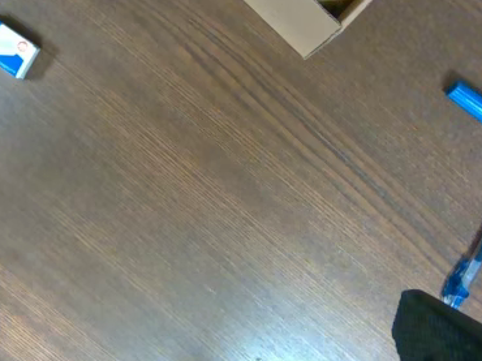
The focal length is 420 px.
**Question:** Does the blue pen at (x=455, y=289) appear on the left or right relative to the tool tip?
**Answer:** right

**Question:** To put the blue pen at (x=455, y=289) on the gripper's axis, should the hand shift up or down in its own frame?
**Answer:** down

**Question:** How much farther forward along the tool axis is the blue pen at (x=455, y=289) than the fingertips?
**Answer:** 19.0 cm

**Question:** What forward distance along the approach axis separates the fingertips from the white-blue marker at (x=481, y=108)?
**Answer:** 23.4 cm

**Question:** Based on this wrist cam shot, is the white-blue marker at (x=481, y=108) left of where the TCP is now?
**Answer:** no

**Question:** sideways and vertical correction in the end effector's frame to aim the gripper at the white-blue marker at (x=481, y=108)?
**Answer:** 21.6 cm to the right; 3.1 cm down

